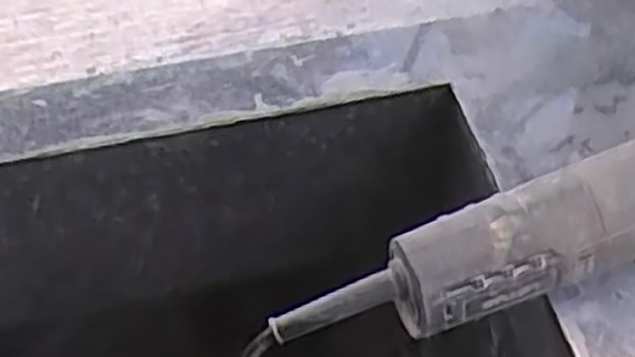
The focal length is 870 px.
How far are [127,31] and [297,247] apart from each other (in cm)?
19.2

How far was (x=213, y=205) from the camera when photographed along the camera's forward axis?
590mm

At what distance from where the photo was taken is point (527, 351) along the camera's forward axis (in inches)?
20.44

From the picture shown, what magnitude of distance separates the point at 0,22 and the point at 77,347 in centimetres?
33.1

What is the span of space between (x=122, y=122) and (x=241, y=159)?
3.06 inches

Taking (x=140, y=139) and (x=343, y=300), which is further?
(x=140, y=139)

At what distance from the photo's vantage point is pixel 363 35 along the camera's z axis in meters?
0.598

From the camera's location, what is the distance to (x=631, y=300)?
44.0 cm

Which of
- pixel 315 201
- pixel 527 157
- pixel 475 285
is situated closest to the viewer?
pixel 475 285

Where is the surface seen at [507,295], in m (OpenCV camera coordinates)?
(0.092, 0.056, 0.413)

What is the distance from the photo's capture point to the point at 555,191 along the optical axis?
41.3 centimetres

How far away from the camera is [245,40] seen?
61.5 centimetres

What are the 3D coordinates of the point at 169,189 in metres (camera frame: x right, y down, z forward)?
(-0.094, 0.007, 0.571)

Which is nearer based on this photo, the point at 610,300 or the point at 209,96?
the point at 610,300

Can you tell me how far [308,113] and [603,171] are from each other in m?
0.198

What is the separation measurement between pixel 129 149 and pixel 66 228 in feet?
0.265

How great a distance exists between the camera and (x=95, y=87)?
0.553 metres

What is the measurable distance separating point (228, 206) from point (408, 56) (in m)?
0.157

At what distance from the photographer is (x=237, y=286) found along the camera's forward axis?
0.656m

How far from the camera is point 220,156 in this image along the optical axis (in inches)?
22.12

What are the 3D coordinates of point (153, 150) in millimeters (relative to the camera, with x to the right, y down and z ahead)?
(-99, -17, 543)

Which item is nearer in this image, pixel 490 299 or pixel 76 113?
pixel 490 299

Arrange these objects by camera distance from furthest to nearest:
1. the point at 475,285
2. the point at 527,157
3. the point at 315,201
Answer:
the point at 315,201, the point at 527,157, the point at 475,285
